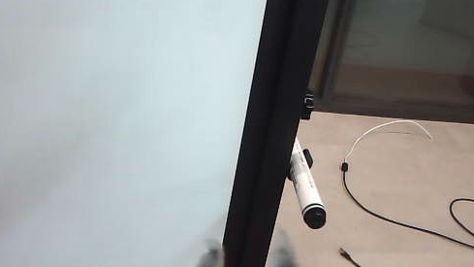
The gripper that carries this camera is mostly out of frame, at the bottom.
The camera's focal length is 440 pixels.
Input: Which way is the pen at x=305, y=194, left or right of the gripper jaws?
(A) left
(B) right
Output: (B)
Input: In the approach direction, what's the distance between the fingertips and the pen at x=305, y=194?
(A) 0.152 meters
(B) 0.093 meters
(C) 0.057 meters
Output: (A)
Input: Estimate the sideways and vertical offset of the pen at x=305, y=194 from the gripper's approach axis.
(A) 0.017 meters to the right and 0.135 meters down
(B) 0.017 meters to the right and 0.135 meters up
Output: (A)
